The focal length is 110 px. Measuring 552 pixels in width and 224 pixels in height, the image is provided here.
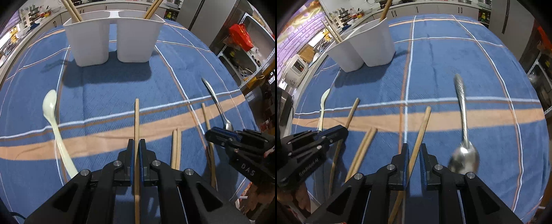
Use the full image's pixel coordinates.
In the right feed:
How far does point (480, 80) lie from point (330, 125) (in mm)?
298

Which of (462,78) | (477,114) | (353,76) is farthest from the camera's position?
(353,76)

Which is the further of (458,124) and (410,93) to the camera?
(410,93)

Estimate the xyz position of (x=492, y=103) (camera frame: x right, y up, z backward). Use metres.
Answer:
(0.125, 0.025, -0.130)

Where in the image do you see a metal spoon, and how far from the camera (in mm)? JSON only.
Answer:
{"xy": [464, 121], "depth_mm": 129}

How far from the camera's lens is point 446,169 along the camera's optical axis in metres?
0.074

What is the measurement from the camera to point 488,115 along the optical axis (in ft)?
0.410

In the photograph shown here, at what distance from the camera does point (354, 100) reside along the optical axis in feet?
0.588

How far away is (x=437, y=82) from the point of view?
159mm

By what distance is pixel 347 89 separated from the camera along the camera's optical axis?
0.644ft

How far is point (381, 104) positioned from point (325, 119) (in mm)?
151

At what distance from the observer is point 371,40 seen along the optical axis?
0.135m

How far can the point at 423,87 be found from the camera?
0.160 meters

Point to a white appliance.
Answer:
(296,69)

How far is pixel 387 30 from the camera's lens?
14.1 cm

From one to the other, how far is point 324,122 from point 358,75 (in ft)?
0.448

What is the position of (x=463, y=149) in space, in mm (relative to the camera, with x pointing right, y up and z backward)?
(61, -36, -114)

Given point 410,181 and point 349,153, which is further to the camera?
point 349,153

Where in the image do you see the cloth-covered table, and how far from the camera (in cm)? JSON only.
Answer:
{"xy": [466, 60], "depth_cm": 16.8}

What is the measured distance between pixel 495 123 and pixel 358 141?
0.207m
